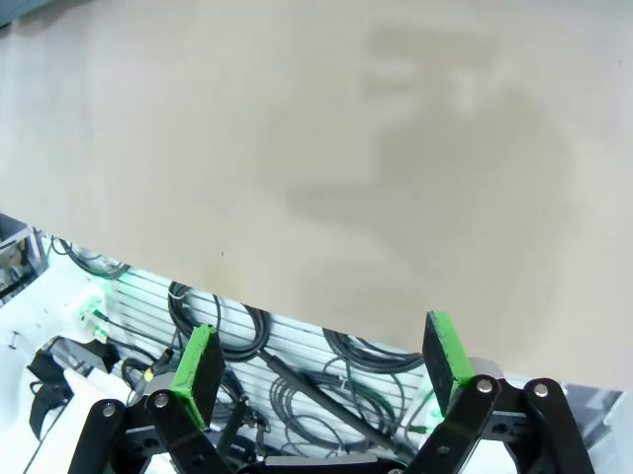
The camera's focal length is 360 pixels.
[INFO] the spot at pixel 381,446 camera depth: 561 mm
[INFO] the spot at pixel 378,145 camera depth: 243 mm
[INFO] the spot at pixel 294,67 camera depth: 244 mm
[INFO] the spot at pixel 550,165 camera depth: 194 mm
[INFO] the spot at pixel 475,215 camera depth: 231 mm
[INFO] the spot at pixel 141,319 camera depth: 622 mm
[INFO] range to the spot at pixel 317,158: 266 mm
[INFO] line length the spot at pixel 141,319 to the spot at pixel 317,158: 521 mm
